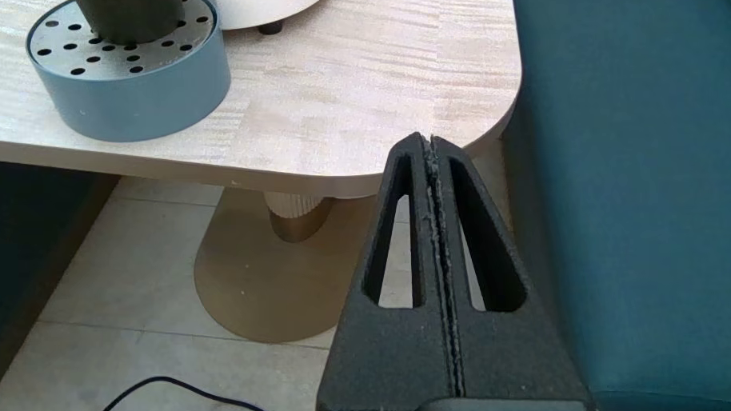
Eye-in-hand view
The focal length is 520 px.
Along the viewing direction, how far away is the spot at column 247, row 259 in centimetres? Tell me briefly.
It's 113.5 cm away.

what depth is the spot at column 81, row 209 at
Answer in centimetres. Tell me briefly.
The depth is 110.5 cm.

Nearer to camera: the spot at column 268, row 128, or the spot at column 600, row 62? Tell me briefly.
The spot at column 268, row 128.

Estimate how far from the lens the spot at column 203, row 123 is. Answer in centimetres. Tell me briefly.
I'd say 35.1 cm.

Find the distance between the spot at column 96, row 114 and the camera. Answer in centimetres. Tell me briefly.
It's about 31.0 cm away.

